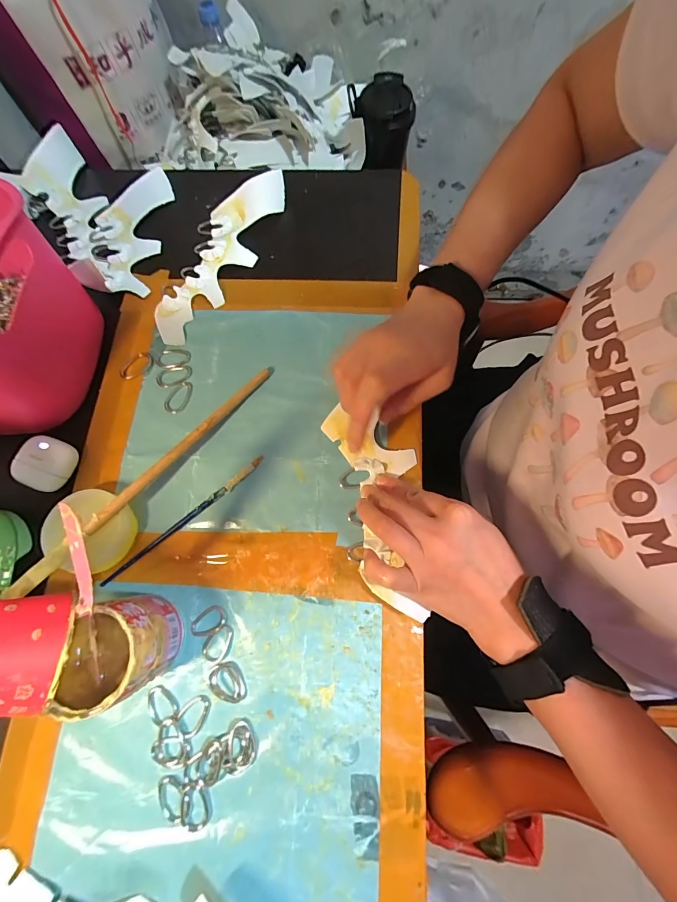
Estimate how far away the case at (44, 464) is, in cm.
32.9
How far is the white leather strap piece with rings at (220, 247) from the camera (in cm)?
39.0
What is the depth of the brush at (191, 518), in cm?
31.1
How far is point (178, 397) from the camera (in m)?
0.348
